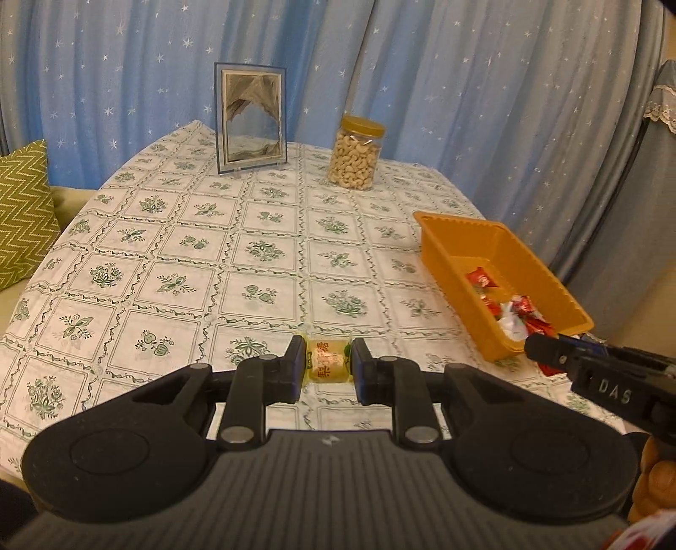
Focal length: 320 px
Determine the distance from the tablecloth at (190, 262) to the small yellow-green wrapped candy at (328, 361). I need it in m. Just the number.
0.298

quick q: the small yellow-green wrapped candy at (328, 361) under 0.33 metres from the cam?
yes

Compute the depth of the tablecloth at (190, 262) in camera coordinates. I need it in m. Just the number.
0.370

Tell me if pixel (251, 398) is nearer to the camera than 0.1 metres.
yes

Pixel (154, 245) is less than 0.6 metres from camera, true?
yes

I need to know which of pixel (87, 169) and pixel (223, 184) is farther from the camera.
pixel (87, 169)

Is pixel (589, 247) set back farther from the camera than pixel (328, 94)?
yes

